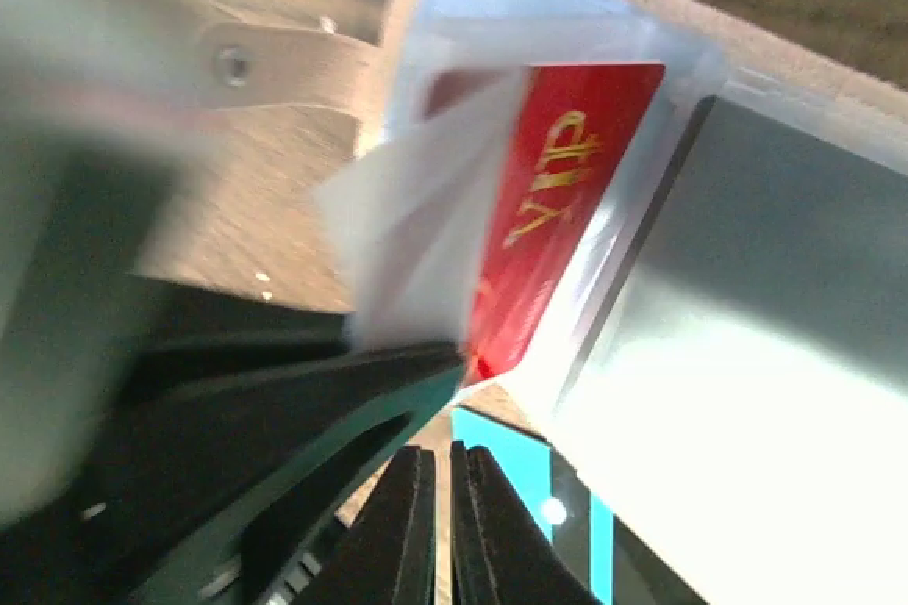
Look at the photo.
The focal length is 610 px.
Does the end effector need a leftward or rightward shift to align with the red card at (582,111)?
Right
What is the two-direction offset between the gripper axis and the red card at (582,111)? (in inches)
Right 0.9 inches / up 2.0 inches
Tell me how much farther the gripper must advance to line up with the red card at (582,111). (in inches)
1.2 inches
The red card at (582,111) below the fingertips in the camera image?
No
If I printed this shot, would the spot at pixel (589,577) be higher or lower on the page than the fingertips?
Lower
